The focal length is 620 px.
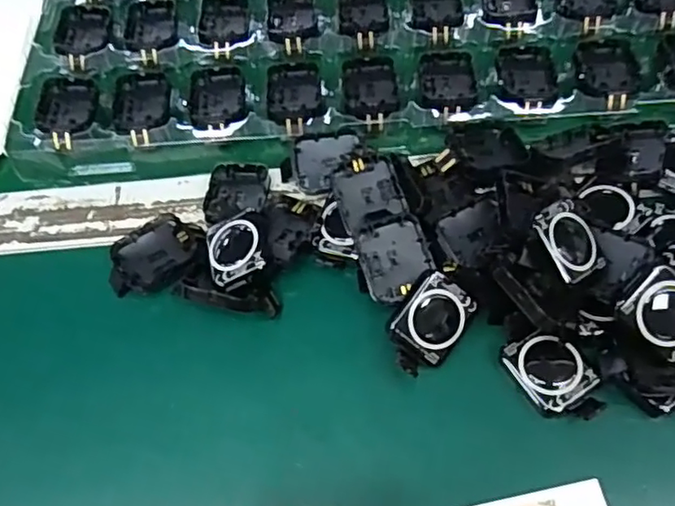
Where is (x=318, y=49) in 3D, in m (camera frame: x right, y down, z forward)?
(-0.012, -0.127, 0.389)

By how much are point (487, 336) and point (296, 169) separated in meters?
0.14

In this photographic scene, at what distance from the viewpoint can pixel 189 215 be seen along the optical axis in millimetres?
345

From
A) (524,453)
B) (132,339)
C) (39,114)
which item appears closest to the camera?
(524,453)

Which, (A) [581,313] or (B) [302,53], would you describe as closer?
(A) [581,313]

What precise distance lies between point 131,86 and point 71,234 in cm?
10.2

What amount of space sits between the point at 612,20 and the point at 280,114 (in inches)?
8.41

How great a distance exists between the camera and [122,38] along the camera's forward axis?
0.40m

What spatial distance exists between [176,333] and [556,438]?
191 mm

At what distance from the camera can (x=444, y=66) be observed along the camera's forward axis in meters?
0.38

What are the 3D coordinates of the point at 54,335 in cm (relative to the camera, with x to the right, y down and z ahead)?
(-14.8, 4.3, 32.0)

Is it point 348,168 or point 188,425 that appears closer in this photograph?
point 188,425

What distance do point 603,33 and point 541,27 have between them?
0.04 meters

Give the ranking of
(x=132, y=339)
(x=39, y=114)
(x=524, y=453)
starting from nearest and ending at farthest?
(x=524, y=453), (x=132, y=339), (x=39, y=114)

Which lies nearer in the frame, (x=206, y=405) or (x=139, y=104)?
(x=206, y=405)

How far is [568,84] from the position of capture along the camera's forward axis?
0.36 m

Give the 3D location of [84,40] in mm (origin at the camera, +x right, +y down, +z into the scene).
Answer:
(-163, -138, 402)

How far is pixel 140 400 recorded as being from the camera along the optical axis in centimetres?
30.2

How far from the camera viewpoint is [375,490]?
279 mm

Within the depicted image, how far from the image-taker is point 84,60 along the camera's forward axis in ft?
1.29

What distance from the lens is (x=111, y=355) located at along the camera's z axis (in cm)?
31.4

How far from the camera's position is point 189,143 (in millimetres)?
367

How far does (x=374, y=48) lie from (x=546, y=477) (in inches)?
10.33
